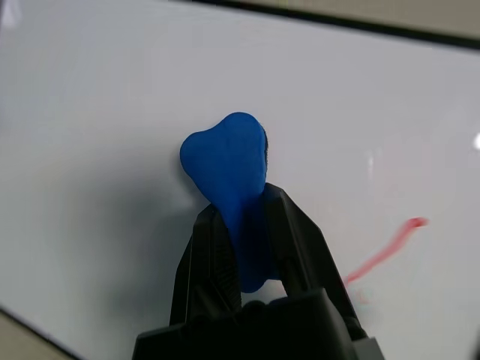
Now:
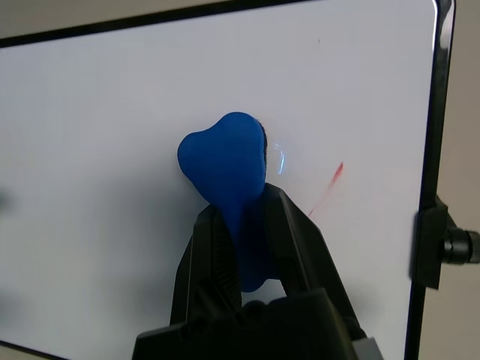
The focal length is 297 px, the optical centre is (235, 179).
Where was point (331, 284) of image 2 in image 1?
on the gripper
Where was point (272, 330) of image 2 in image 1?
on the gripper
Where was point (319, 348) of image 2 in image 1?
on the gripper
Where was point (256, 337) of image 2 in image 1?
on the gripper
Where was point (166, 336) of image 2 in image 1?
on the gripper
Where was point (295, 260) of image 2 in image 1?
on the gripper
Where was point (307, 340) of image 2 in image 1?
on the gripper
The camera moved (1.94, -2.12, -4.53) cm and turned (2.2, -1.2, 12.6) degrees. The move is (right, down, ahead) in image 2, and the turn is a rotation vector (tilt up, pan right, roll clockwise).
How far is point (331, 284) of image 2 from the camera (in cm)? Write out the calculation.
Match in image 1: it moves with the camera, so can't triangulate
Depth by eye ≈ 8.0 cm
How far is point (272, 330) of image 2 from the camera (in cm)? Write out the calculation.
Match in image 1: it moves with the camera, so can't triangulate
Depth by eye ≈ 6.3 cm
